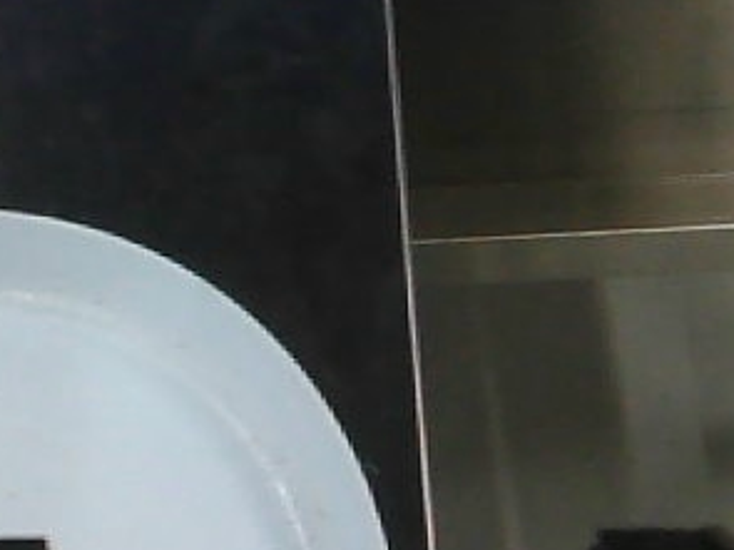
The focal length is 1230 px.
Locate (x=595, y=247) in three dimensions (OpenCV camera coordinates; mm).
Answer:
(138, -16, 765)

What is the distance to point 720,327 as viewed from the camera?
3.769ft

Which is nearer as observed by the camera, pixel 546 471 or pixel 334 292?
pixel 334 292

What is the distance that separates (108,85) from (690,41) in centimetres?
62.5

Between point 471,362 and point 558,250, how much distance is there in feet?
1.277

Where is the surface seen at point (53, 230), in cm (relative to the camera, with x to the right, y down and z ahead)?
(-6.6, -0.9, 25.9)

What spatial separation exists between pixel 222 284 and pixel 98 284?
28 millimetres

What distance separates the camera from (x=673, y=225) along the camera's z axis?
0.753m

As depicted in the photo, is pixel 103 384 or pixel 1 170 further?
pixel 1 170

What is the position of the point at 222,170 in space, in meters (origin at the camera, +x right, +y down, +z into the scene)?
(-0.034, -0.024, 0.291)

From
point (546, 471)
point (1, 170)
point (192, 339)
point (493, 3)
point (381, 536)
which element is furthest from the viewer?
point (546, 471)

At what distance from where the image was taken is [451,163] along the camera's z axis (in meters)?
0.802

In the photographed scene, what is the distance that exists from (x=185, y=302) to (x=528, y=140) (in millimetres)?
579

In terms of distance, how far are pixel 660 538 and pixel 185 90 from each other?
0.215 metres

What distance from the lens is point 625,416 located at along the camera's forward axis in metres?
1.107

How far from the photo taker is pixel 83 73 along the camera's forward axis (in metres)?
0.307

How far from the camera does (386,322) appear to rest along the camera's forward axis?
10.63 inches

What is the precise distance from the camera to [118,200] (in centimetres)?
28.7

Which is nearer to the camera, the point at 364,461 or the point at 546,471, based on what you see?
the point at 364,461

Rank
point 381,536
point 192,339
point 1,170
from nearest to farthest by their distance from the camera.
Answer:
1. point 381,536
2. point 192,339
3. point 1,170

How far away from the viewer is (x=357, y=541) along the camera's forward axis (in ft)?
0.772

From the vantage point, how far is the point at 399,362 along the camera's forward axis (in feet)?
0.871
